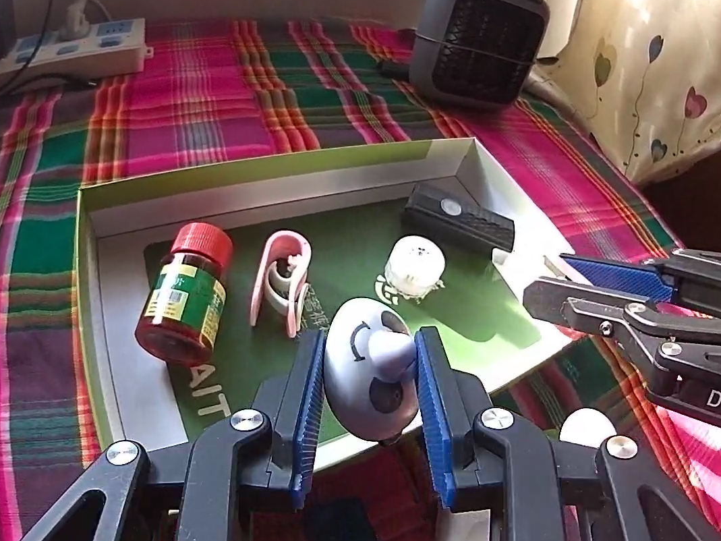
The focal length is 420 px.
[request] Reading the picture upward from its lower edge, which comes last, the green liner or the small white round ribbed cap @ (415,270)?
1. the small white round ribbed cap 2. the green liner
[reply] 2
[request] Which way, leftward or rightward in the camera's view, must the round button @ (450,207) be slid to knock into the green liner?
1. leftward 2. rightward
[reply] 1
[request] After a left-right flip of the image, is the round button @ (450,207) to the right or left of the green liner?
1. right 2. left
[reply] 2
